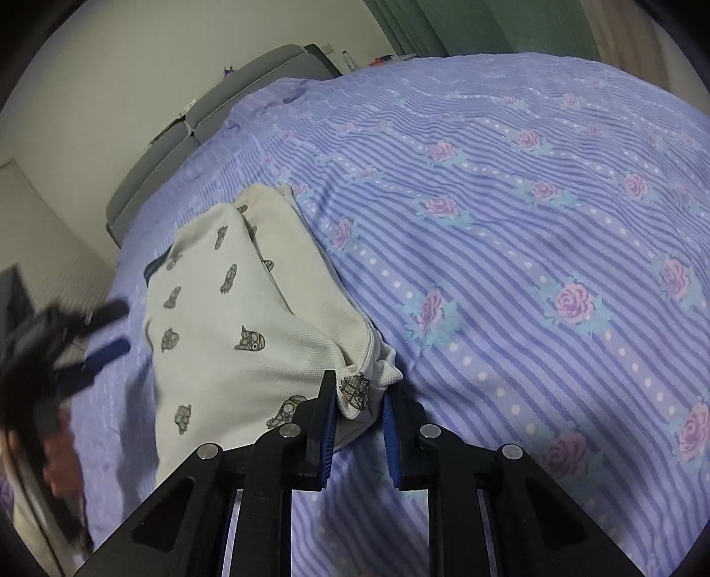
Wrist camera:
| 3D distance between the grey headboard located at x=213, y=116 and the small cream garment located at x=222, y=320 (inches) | 69.6 |
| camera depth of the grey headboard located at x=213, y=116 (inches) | 47.3 |
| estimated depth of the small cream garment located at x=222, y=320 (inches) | 5.8 |
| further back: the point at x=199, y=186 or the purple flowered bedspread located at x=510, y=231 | point at x=199, y=186 |
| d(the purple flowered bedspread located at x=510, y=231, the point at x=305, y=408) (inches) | 4.7 |
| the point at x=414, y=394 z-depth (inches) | 4.1 |
